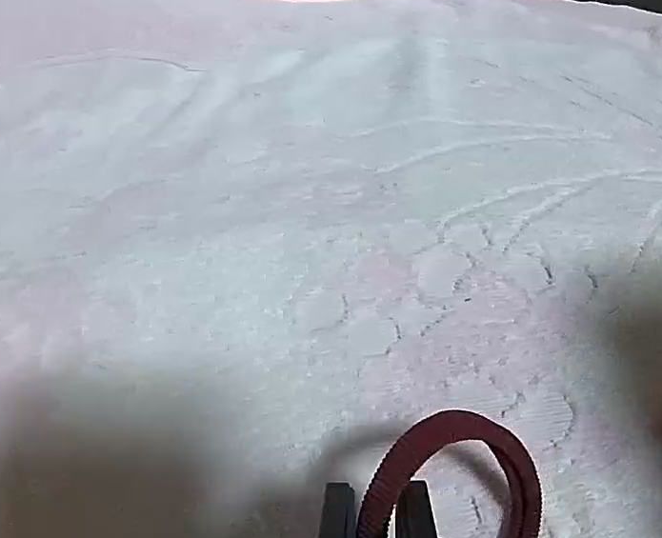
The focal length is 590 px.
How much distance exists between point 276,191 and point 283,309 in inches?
2.77

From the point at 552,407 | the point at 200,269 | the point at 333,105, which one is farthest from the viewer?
the point at 333,105

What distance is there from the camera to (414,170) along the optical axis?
255 millimetres

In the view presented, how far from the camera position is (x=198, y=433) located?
0.163 metres

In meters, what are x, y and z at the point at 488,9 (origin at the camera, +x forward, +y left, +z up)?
(0.451, -0.128, 0.225)

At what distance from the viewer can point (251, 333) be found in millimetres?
188

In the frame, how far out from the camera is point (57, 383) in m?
0.179

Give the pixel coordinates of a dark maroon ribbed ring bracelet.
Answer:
(465, 428)

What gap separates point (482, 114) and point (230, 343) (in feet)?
0.625

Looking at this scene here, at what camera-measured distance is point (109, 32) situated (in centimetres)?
40.2

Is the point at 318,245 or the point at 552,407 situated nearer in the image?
the point at 552,407

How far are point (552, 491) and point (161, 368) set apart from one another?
124mm

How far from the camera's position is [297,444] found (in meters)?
0.158

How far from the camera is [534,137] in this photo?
0.278 m

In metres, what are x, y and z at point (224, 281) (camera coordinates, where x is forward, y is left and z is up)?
(0.207, 0.038, -0.004)

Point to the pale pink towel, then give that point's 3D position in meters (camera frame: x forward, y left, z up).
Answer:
[270, 228], at (0.228, 0.023, 0.016)

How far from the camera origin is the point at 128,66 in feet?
1.281

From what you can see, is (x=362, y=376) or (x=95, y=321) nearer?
(x=362, y=376)
